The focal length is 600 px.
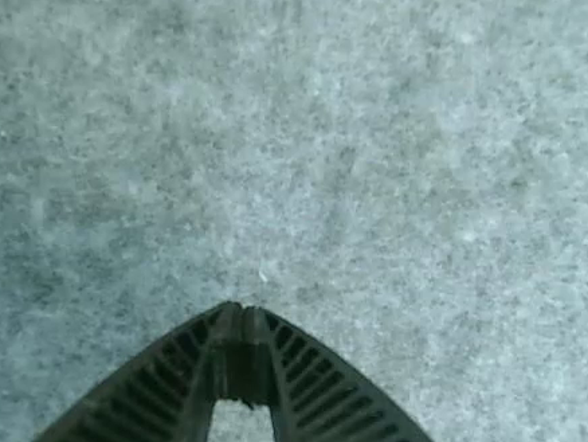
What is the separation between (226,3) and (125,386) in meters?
0.090

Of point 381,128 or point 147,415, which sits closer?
point 147,415

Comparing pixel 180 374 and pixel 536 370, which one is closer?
pixel 180 374

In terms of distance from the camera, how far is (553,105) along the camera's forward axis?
5.90 inches

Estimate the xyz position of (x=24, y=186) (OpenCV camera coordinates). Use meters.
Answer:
(-0.059, -0.008, 0.131)

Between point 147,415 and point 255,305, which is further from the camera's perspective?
point 255,305

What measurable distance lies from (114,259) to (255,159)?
3.9 cm

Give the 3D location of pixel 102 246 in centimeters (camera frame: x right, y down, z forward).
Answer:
(-4.2, 0.6, 13.3)

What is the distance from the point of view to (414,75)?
145mm

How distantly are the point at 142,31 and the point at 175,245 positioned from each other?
4.9cm

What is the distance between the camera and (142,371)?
99 mm

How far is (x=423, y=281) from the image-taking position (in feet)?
0.467

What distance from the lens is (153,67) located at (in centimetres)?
13.7

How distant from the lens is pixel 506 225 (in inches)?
5.76

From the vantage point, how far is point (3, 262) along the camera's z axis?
130 millimetres

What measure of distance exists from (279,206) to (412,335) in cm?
4.3

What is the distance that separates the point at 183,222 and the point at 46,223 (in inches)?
1.15

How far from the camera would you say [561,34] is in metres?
0.151

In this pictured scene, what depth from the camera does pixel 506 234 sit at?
146 millimetres

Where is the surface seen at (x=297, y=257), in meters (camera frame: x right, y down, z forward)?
(0.001, 0.008, 0.138)

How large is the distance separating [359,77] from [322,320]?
58 millimetres
